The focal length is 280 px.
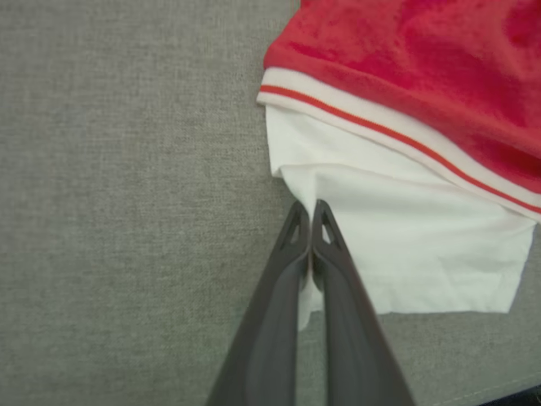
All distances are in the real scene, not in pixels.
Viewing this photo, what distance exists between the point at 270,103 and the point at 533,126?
0.14 metres

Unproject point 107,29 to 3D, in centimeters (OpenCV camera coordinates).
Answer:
(-7.6, -8.2, 13.2)

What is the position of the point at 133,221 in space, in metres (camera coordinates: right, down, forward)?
(-0.055, 0.007, 0.118)

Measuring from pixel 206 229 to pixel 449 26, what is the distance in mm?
149

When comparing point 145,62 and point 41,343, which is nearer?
point 41,343

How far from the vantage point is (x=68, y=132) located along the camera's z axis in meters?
0.12

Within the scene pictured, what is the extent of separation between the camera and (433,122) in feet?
0.43

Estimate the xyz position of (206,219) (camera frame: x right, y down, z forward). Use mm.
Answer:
(-27, 7, 120)

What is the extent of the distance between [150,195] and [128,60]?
0.07m

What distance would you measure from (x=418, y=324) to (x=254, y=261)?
0.279 ft

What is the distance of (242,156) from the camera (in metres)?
0.13

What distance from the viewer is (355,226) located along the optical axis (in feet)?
0.42

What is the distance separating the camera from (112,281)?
11.4cm

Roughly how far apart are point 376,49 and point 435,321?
5.33 inches

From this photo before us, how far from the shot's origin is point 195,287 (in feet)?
0.38

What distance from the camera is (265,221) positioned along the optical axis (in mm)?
122

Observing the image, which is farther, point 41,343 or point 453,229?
point 453,229

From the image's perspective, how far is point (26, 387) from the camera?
0.347 ft

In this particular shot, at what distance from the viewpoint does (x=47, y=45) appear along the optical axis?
0.419ft

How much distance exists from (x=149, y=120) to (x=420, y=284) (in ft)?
0.48
